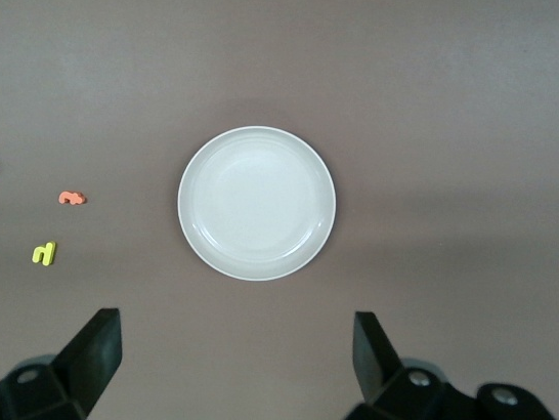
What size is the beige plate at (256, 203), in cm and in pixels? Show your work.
Physical size: about 20.0 cm
Opposite edges: (177, 203), (336, 203)
Apparent size = 336 - 177 = 159 px
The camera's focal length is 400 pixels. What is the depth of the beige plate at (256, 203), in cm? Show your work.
Depth = focal length * physical size / apparent size = 400 * 20.0 / 159 = 50.3 cm
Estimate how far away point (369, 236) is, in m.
0.525
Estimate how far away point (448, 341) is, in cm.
54.3
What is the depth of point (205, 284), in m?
0.540
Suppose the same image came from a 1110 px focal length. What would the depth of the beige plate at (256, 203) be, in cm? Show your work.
Depth = focal length * physical size / apparent size = 1110 * 20.0 / 159 = 139.6 cm
